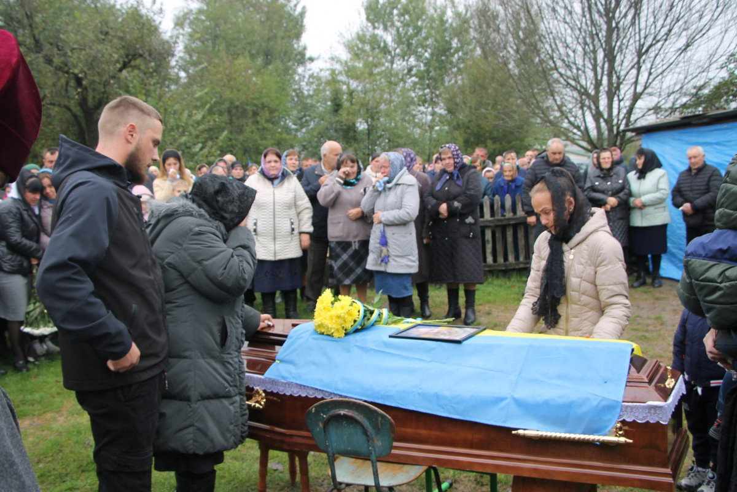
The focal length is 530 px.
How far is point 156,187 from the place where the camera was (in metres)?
6.81

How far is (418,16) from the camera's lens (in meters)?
32.2

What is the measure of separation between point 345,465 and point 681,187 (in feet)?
23.3

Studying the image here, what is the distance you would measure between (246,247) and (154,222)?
1.52 feet

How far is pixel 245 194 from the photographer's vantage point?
9.21 ft

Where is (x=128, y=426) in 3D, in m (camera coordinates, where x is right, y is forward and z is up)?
(-1.01, 2.23, -0.76)

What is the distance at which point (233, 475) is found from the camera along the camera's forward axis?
358 cm

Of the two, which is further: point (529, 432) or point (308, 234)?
point (308, 234)

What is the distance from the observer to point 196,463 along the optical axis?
8.32 ft

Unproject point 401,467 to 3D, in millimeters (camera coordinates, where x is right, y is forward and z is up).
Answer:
(174, 2807, -1168)

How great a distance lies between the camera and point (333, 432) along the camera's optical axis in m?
2.46

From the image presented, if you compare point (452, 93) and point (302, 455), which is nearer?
point (302, 455)

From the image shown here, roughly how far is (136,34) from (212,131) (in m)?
7.88

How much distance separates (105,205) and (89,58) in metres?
15.5

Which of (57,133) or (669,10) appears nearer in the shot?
(669,10)

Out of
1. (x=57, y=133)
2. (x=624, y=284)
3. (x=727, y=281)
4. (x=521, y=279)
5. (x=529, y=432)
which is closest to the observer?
(x=727, y=281)

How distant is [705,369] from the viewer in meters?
3.04

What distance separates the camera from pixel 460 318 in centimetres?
673

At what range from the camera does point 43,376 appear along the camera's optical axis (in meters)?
5.47

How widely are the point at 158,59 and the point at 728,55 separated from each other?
15.4 meters

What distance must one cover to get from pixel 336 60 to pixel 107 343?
68.5 ft

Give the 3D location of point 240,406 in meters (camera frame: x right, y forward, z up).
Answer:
(-0.64, 2.64, -0.80)

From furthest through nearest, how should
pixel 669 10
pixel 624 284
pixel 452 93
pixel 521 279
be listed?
pixel 452 93
pixel 669 10
pixel 521 279
pixel 624 284
